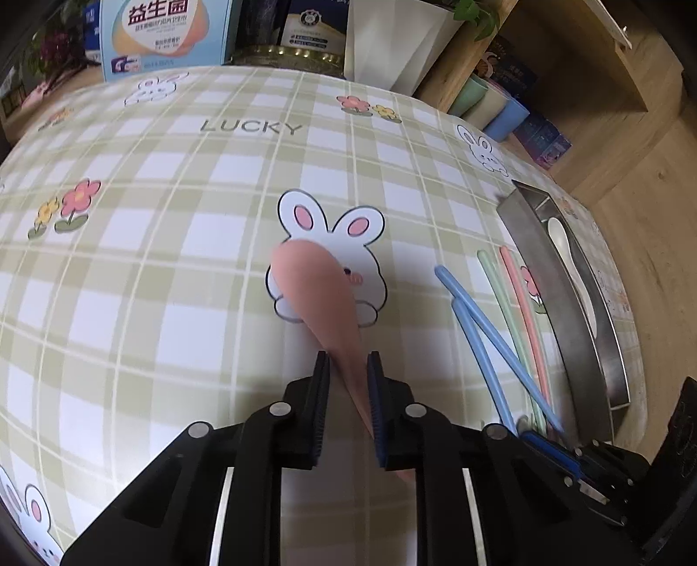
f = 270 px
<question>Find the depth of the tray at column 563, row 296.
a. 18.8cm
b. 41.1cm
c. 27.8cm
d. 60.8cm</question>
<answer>a.</answer>
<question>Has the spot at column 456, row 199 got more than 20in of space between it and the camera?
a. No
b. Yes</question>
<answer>a.</answer>
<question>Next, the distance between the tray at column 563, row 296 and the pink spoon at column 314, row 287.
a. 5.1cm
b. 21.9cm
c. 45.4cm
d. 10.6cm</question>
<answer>b.</answer>
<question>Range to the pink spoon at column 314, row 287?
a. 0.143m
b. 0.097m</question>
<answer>a.</answer>
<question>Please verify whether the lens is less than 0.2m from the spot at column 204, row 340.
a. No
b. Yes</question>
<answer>b.</answer>
